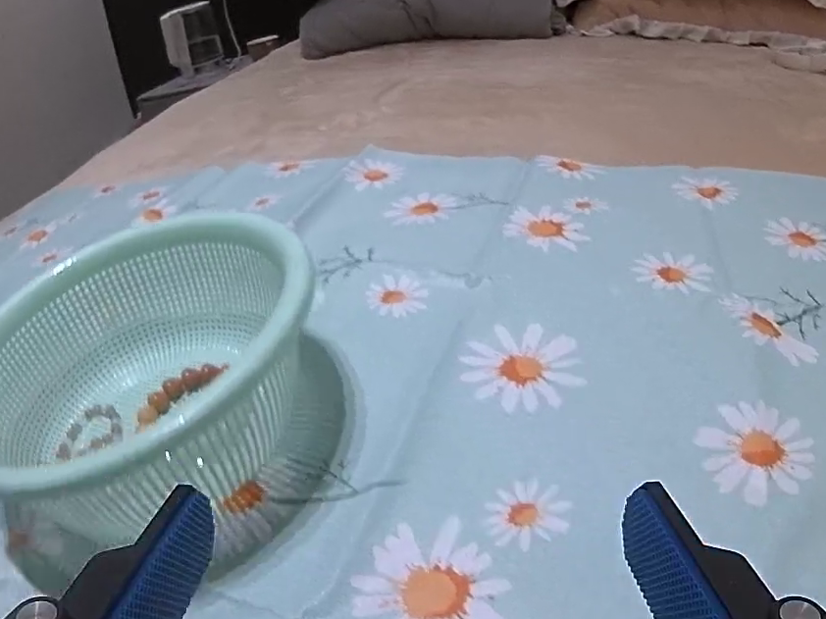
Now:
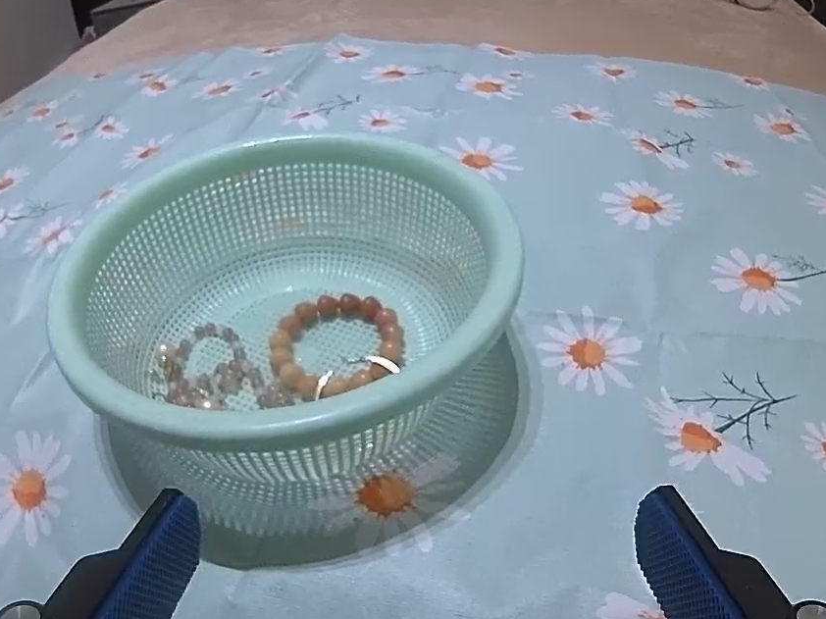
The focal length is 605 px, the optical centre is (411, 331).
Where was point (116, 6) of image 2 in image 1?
[161, 93]
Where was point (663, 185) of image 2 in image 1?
[786, 404]
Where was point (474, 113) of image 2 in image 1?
[524, 278]
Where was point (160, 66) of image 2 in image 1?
[168, 182]
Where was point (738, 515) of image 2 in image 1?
out of view
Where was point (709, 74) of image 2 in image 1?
[823, 184]
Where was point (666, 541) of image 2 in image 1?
on the gripper
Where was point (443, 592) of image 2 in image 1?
out of view
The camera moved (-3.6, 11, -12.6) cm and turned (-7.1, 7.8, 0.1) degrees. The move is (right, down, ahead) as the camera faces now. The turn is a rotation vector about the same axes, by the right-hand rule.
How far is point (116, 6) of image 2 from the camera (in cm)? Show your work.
In image 1: (161, 93)
Lens distortion: too large to triangulate
Estimated depth ≈ 150.3 cm
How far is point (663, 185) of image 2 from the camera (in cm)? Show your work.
In image 1: (786, 404)
Lens distortion: too large to triangulate
Estimated depth ≈ 41.2 cm
